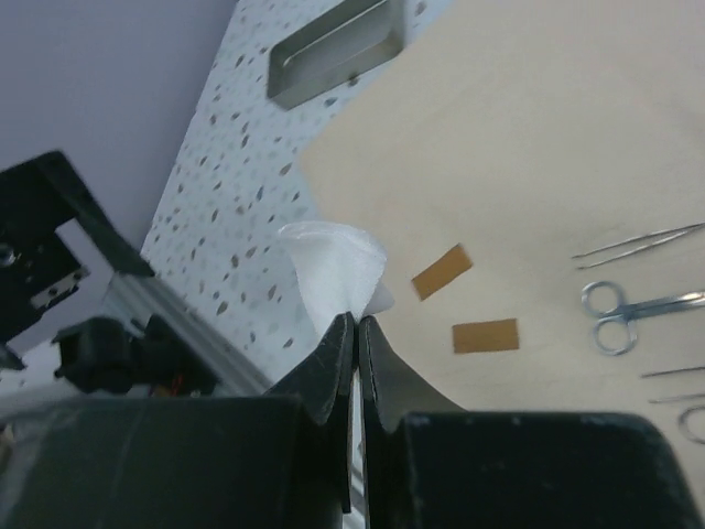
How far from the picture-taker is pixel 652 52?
32.5cm

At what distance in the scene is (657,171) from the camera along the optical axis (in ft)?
1.01

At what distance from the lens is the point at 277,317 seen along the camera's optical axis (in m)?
0.53

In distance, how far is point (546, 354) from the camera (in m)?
0.33

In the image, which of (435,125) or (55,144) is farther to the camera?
(55,144)

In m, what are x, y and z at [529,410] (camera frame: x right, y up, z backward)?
(0.013, -0.011, -0.033)

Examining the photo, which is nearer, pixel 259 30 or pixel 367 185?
pixel 367 185

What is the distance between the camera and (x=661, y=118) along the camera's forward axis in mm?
314

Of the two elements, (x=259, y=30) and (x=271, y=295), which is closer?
(x=271, y=295)

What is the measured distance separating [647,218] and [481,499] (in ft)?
1.13

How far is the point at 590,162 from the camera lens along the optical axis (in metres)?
0.34

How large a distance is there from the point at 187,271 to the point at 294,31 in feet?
1.27

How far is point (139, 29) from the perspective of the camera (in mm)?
687

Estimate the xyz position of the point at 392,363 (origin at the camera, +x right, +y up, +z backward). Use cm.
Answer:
(0.7, -2.1, -9.8)

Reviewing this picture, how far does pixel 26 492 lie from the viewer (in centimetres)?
3.0

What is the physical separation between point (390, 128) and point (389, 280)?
0.550ft

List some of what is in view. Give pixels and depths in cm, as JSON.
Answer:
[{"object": "steel tray", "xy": [335, 50], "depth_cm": 55.2}]

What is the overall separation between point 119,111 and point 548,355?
741 mm
